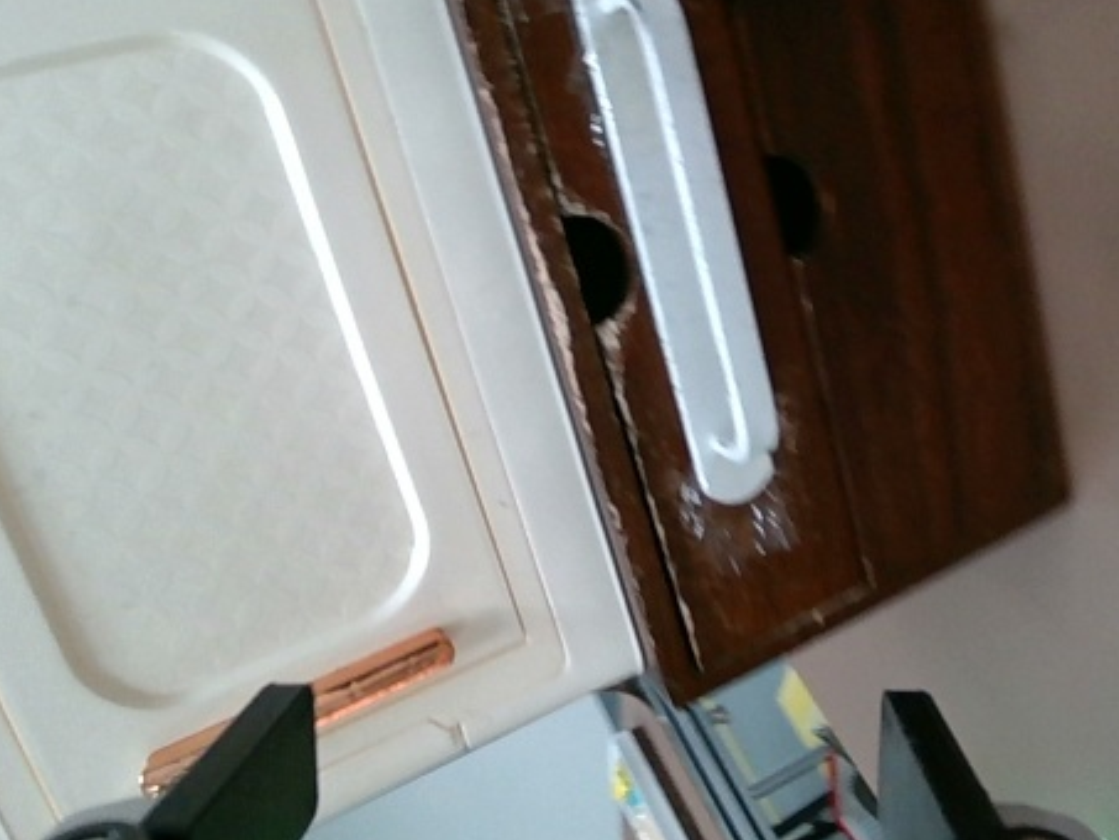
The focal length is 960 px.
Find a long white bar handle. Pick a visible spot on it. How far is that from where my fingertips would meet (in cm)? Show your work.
Where the fingertips would meet: pixel (590, 652), depth ≈ 16.3 cm
Long white bar handle: pixel (668, 292), depth ≈ 34.3 cm
Forward = object depth − fingertip depth = 34.3 − 16.3 = 18.0 cm
Right of the fingertips ≈ 1.4 cm
Down from the fingertips ≈ -7.1 cm
Distance = √(forward² + right² + down²) = √(18.0² + 1.4² + (-7.1)²) = 19.4 cm
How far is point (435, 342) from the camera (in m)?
0.337
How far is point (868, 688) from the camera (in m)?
0.749
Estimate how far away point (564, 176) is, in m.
0.331
